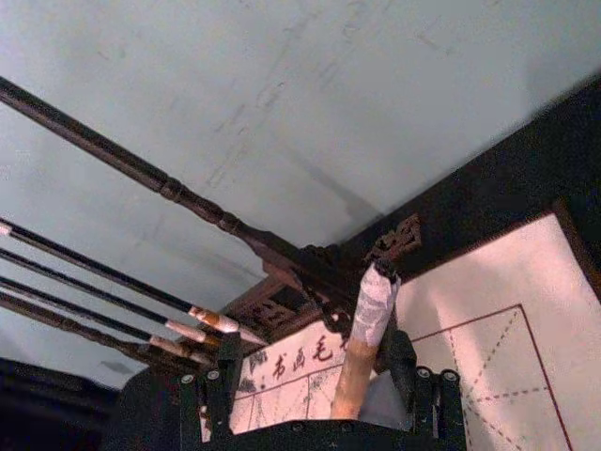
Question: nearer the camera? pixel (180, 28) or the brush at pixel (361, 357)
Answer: brush at pixel (361, 357)

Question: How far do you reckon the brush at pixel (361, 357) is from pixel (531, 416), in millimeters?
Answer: 115

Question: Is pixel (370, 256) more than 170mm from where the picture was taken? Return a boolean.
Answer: true

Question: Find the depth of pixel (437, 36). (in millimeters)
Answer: 260

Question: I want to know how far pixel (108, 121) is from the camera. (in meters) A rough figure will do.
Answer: 0.34

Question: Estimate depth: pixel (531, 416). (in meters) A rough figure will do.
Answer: 0.20

